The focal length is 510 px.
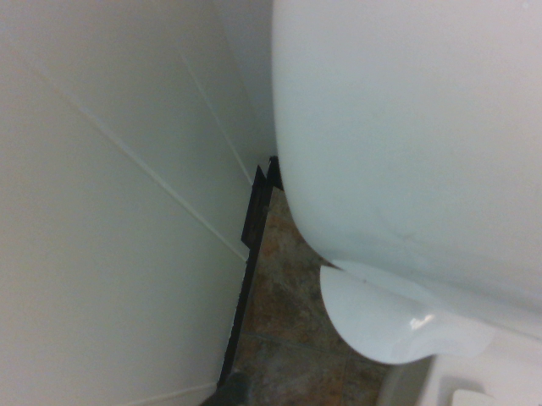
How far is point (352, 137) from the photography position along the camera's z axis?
16.7 centimetres

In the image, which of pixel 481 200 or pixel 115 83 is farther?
pixel 115 83

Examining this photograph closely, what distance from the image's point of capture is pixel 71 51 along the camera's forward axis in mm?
299

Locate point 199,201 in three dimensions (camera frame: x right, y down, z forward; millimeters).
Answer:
(-76, -2, 545)

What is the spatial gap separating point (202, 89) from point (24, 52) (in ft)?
0.816

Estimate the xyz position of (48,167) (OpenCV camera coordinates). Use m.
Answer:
(-0.127, -0.021, 0.295)

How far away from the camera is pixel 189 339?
587 millimetres

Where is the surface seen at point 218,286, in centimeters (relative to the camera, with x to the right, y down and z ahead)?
(-6.8, 10.7, 66.8)

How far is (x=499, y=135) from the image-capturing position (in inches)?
6.10

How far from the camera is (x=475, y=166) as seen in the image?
0.517ft

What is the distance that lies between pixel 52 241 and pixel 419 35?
0.794 ft

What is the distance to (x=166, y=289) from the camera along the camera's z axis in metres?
0.495

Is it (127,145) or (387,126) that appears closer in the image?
(387,126)

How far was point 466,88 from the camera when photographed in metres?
0.157

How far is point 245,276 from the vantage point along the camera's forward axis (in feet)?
2.626

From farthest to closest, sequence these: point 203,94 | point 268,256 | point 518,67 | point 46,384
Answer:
point 268,256 → point 203,94 → point 46,384 → point 518,67

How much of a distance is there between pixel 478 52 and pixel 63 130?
236 mm

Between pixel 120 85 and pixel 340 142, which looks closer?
pixel 340 142

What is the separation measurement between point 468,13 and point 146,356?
1.354 feet

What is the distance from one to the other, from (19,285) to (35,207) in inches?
1.73

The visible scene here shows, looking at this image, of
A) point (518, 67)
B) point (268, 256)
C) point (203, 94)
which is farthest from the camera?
point (268, 256)

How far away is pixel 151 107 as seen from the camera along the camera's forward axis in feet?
1.326

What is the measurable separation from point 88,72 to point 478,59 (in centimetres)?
24.1
